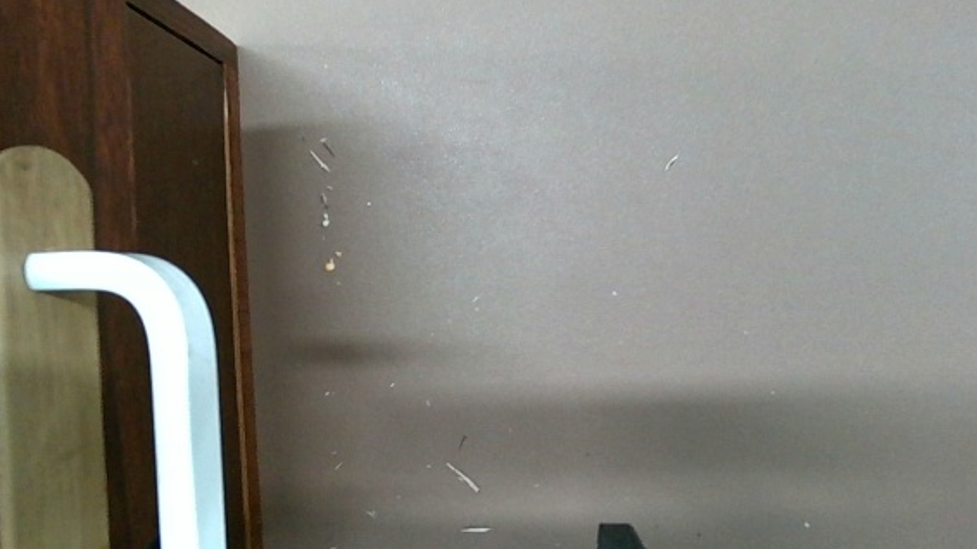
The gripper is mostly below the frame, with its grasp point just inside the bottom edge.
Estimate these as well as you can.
Input: Robot, how far up or down in your own frame do you need to shift to line up with the white handle at (173, 437)?
A) 4 cm down B) 4 cm up
Output: B
Input: What distance separates the white handle at (173, 437) from the camera?
A) 58 cm B) 34 cm C) 12 cm D) 20 cm
Output: C
Input: Is the white handle at (173, 437) left or right of the gripper, and by how much?
A) 4 cm left B) 4 cm right
Output: A
